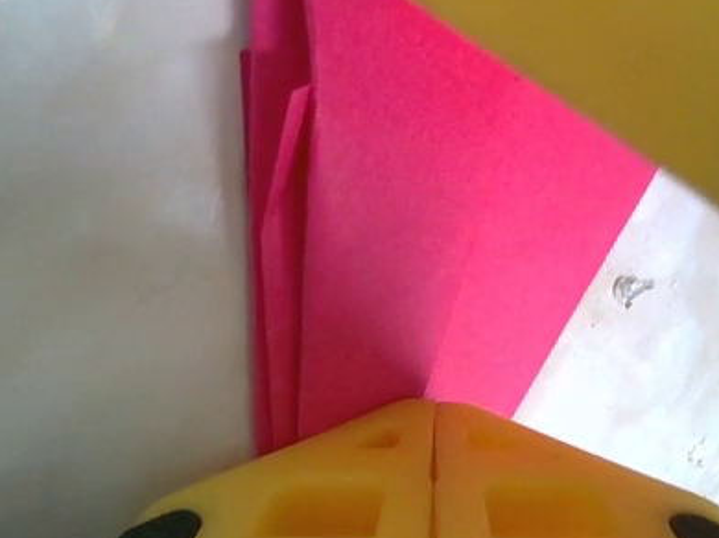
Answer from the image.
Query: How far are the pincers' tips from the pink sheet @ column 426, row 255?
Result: roughly 26 millimetres
